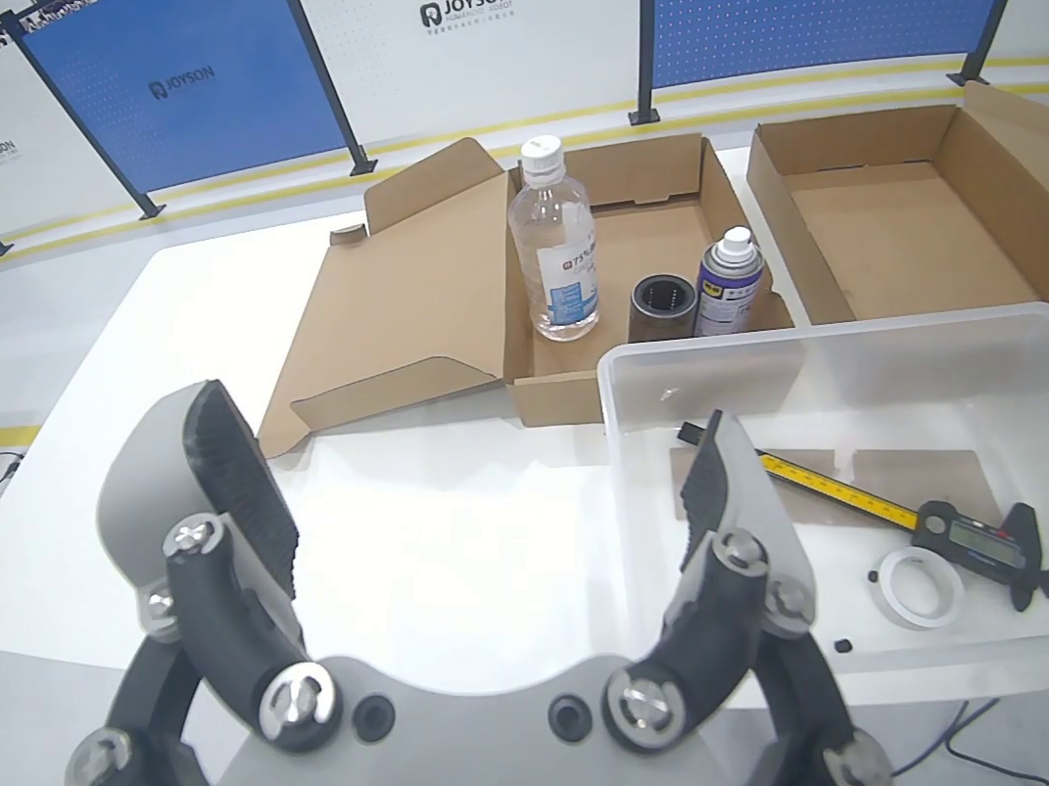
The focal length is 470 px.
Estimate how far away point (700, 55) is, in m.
2.052
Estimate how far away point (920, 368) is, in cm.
31.0
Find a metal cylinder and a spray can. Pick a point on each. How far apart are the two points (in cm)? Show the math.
Metal cylinder: pixel (661, 303), depth ≈ 40.0 cm
Spray can: pixel (731, 268), depth ≈ 34.2 cm
Offset across the image ≈ 3.3 cm
Depth offset = 40.0 − 34.2 = 5.8 cm
Distance = √(offset across the image² + depth offset²) = √(3.3² + 5.8²) = 6.7 cm
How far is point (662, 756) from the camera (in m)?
0.055
